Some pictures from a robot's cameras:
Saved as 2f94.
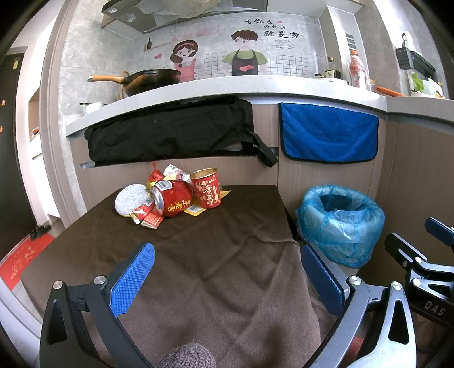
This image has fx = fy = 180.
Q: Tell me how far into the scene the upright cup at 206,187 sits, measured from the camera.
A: I'd say 39.2cm.
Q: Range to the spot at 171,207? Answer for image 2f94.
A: The spot at 171,207 sits about 37.2cm away.
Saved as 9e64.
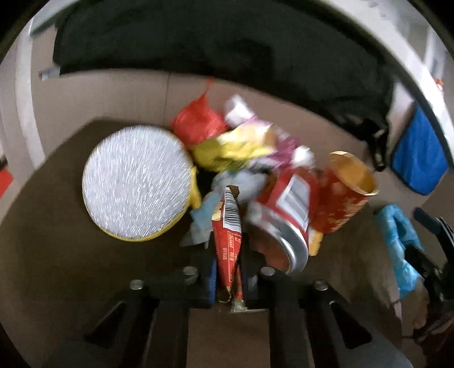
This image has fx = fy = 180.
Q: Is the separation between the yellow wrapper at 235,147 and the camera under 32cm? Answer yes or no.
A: Yes
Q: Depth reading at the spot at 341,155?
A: Around 17.4cm.
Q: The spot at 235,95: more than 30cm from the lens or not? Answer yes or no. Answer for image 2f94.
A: Yes
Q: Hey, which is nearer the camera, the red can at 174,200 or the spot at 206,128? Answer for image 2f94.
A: The red can at 174,200, by the look of it.
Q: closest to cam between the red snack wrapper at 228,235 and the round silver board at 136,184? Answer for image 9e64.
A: The red snack wrapper is nearer the lens.
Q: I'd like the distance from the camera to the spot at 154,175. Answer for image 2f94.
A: It's about 48.1cm away.
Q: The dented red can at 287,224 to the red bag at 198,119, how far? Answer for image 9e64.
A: I get 14.4cm.
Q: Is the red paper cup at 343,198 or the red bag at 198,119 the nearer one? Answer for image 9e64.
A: It looks like the red paper cup is nearer.
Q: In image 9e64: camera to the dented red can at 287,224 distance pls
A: It's 9.1cm away.
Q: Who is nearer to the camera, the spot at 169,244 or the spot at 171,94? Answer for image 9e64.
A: The spot at 169,244 is closer to the camera.
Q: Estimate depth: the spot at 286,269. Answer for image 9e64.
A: Somewhere near 10.0cm.
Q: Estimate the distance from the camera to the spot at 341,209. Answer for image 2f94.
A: The camera is 47.0cm from the spot at 341,209.
